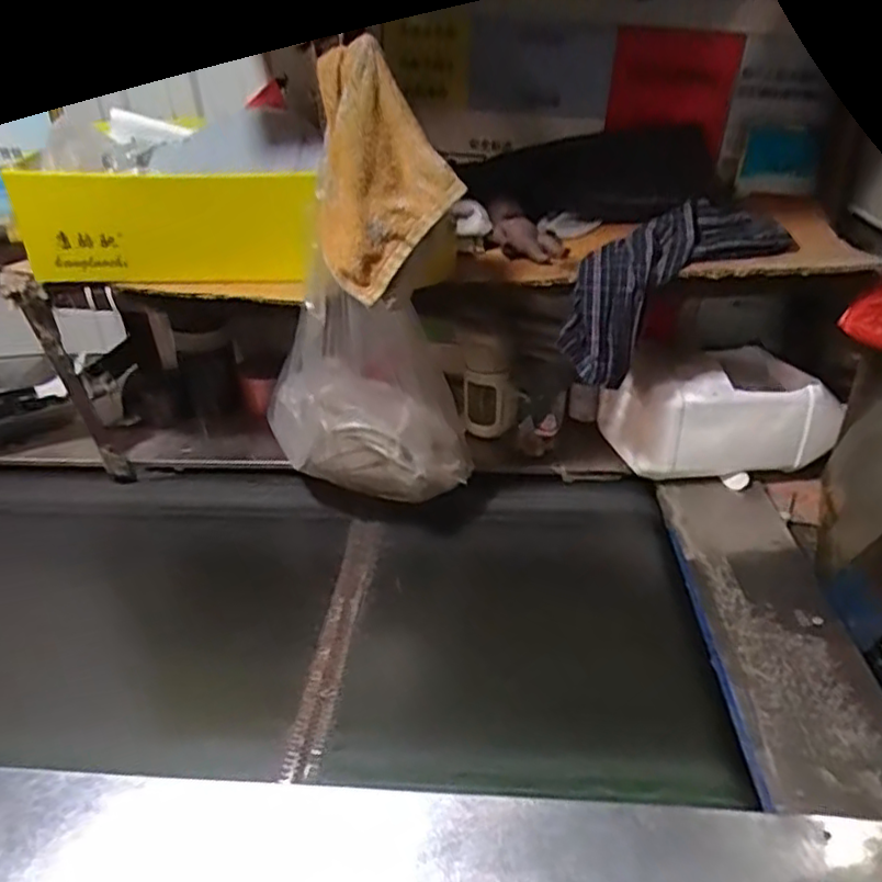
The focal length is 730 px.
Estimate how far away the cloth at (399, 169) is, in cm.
67.3
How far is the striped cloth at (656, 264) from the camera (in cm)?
81.8
